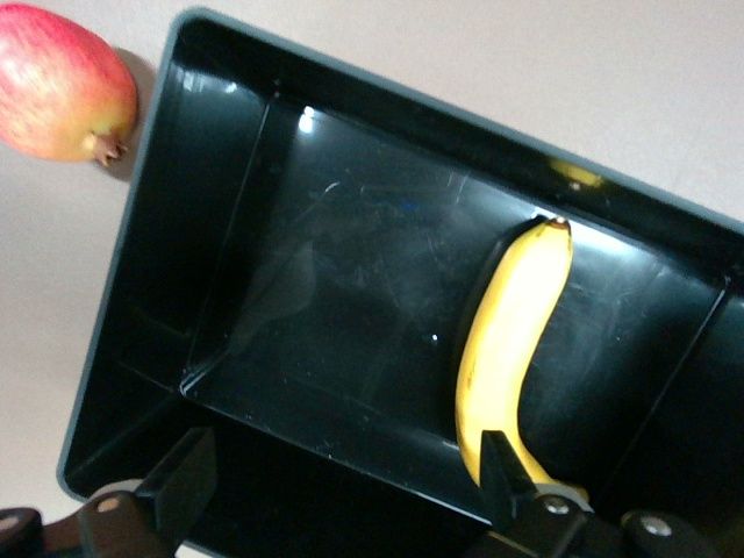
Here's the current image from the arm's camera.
Say the pinkish fruit at [68, 92] is blown leftward. Does it drift toward the middle or the edge of the image? the edge
Camera's view: is leftward or rightward the way to push the pinkish fruit at [68, 92] so it ends up touching the banana at [530, 276]? rightward
If a level laser beam moves upward across the image from its bottom, which of the pinkish fruit at [68, 92] or the banana at [530, 276] does it cross first? the banana
